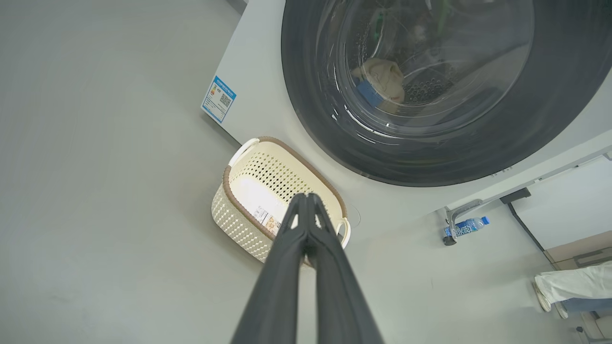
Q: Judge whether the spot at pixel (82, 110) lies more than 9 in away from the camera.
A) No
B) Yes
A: B
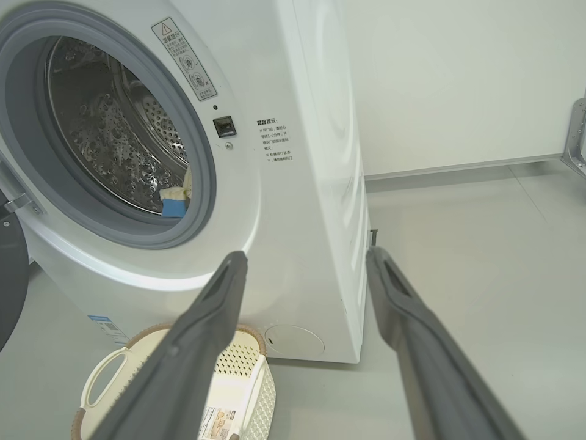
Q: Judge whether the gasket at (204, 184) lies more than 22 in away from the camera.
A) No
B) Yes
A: A
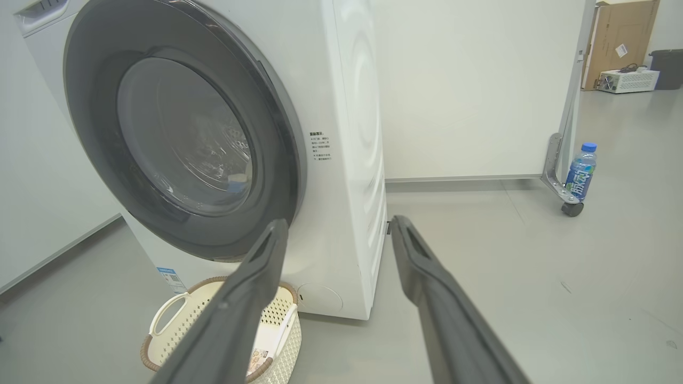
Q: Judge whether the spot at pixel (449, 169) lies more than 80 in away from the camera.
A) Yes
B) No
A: B
